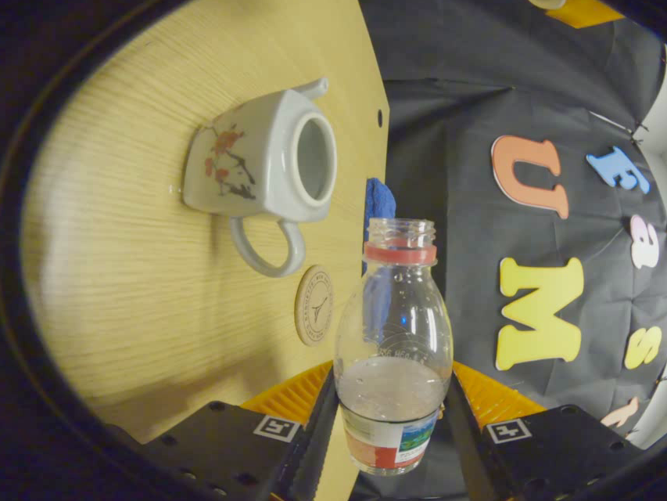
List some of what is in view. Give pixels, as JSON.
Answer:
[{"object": "water bottle", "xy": [393, 342]}, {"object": "desk", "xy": [127, 294]}, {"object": "coaster", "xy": [315, 304]}, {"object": "teapot", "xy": [260, 166]}]

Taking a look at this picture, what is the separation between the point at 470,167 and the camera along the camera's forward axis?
0.66 m

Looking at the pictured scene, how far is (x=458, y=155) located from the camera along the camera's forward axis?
0.67m

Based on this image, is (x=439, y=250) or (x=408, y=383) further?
(x=439, y=250)

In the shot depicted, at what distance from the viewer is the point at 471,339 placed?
21.82 inches

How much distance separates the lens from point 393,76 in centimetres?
73.9

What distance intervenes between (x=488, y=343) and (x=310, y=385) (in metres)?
0.63

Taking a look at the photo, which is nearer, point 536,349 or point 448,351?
point 448,351

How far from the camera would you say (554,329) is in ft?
1.57

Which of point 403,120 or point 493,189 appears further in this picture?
point 403,120

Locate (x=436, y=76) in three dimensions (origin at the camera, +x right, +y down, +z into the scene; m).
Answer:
(0.339, -0.779, 0.694)

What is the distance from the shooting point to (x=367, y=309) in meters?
0.10

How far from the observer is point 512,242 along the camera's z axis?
0.58 meters

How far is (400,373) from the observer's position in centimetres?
9.1

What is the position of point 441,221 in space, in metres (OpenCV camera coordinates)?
(0.298, -0.095, 0.652)

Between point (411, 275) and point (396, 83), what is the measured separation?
3.357 feet

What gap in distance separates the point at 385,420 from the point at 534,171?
0.91 m

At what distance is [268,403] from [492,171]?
0.84 metres
